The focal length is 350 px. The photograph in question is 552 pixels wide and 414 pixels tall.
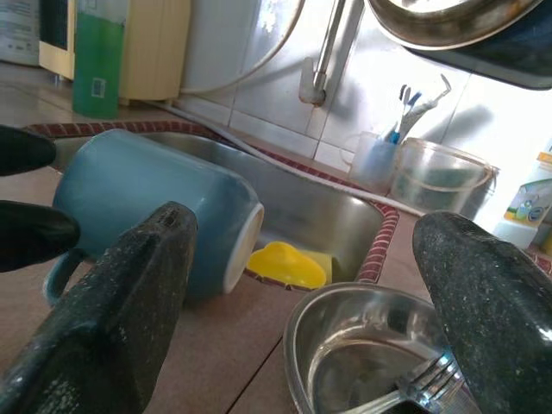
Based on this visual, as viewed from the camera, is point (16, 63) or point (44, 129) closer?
point (44, 129)

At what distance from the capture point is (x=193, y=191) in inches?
7.05

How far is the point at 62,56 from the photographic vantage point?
0.60 meters

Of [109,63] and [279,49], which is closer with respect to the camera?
[109,63]

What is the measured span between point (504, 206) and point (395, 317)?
33.0 cm

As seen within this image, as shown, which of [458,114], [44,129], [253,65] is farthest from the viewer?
[253,65]

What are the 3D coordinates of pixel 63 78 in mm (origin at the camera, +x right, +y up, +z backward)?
(-400, 231, -645)

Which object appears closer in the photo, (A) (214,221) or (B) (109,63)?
(A) (214,221)

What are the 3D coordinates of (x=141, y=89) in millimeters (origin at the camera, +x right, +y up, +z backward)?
(-233, 194, -596)

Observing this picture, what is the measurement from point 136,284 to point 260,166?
532 mm

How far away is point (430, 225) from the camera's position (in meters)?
0.10

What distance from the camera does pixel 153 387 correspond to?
7.4cm

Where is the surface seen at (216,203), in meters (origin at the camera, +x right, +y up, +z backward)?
(-0.031, -0.001, -0.175)

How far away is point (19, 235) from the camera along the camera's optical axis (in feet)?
0.37

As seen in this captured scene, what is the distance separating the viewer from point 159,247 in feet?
0.24

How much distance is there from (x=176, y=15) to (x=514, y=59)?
53.8cm

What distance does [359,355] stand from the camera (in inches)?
7.55

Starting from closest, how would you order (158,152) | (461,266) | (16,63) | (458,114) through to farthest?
(461,266)
(158,152)
(458,114)
(16,63)

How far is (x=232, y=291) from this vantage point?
22.5 centimetres

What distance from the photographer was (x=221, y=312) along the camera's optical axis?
0.20 m

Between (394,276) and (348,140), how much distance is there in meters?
0.35

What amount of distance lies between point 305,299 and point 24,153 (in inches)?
6.37

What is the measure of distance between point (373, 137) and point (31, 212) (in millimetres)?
486
